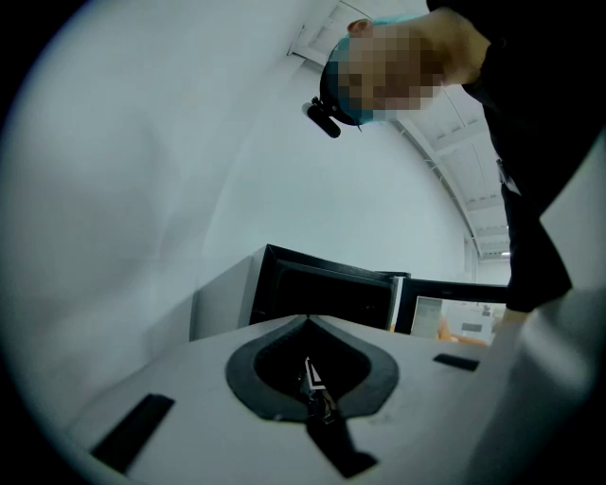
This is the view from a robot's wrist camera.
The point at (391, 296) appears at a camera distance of 13 inches.
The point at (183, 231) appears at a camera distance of 15 inches.
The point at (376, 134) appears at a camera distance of 40 inches.
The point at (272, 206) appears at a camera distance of 22 inches.
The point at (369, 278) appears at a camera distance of 13 inches.
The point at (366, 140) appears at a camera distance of 37 inches.
